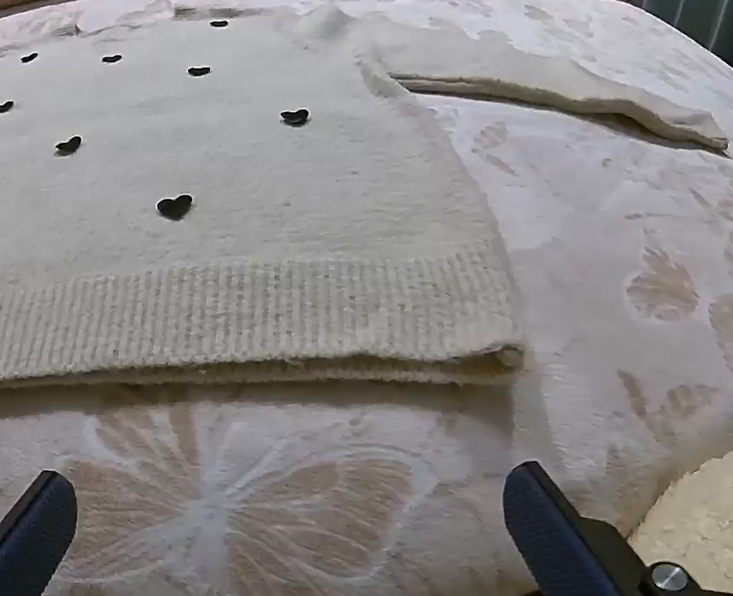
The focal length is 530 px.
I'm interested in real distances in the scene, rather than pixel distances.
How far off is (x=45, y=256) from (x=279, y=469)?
0.18 m

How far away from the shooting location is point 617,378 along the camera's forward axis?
0.799 feet

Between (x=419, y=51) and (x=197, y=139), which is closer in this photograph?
(x=197, y=139)

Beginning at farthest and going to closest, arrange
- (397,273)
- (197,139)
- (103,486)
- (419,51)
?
(419,51), (197,139), (397,273), (103,486)

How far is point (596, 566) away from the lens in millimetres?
75

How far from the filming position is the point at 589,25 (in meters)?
0.74

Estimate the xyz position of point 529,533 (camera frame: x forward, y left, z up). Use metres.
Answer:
(0.101, -0.036, -0.049)

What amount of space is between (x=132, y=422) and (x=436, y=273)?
164 mm

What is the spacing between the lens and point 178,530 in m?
0.17

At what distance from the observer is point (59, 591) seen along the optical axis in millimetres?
148

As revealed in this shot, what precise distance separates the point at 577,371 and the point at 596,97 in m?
0.34

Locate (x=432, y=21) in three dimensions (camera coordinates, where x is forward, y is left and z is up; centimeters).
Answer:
(61.0, -9.6, 35.3)

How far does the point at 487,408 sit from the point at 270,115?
268mm

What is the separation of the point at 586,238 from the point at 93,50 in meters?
0.51

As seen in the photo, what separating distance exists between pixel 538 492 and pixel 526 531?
10 millimetres

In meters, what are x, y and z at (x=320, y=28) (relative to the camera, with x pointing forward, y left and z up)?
(0.521, 0.041, 0.294)

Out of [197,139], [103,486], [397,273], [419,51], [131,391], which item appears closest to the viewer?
[103,486]

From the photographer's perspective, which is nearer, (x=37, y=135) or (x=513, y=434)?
(x=513, y=434)

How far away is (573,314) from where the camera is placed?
0.27 metres

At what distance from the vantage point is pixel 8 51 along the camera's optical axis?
0.47 metres

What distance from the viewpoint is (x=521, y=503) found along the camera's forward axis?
10.8 centimetres

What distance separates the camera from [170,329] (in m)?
0.23

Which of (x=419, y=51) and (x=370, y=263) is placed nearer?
(x=370, y=263)
